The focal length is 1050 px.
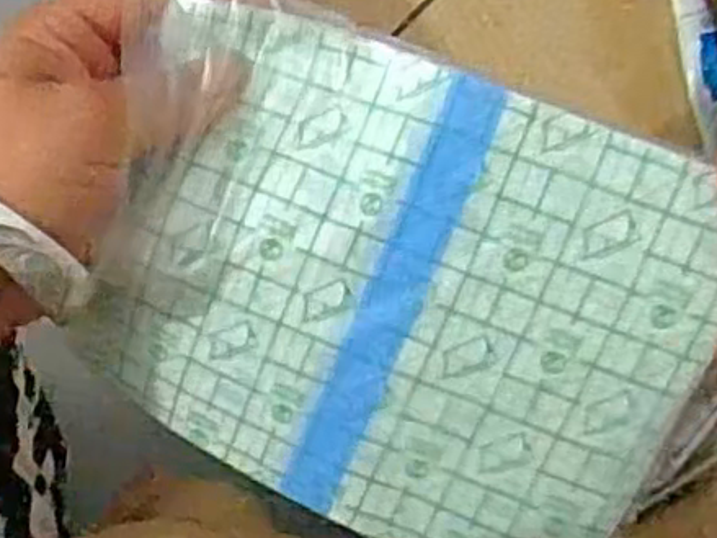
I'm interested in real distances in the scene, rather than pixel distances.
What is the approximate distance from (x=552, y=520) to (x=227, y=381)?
0.097m

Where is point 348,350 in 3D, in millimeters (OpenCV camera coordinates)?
(-3, 22, 292)

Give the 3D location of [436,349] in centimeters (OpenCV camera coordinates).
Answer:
(2.0, 2.1, 29.1)

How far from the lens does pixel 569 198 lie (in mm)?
282

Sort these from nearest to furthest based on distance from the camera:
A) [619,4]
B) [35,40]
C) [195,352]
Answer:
[35,40]
[195,352]
[619,4]

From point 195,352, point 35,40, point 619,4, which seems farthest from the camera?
point 619,4

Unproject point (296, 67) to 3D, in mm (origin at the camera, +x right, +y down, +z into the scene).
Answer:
(-17, -55, 288)

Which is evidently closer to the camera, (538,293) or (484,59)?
(538,293)

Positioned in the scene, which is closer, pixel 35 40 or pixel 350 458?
pixel 35 40

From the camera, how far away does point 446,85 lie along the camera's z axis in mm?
281

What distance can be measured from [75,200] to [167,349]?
0.194ft

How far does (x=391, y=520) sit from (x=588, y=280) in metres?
0.089

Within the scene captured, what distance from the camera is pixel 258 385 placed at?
0.979 feet

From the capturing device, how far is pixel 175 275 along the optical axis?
29.0 cm

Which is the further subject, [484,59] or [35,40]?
[484,59]

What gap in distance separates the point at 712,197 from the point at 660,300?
29mm

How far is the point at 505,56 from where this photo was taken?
516 mm

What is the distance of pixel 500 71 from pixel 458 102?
24.6cm

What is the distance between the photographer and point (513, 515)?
30.5cm

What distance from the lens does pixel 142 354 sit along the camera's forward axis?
302mm

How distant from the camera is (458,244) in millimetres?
283

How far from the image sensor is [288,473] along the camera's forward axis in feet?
1.005

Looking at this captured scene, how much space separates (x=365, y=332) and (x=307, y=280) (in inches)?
0.83
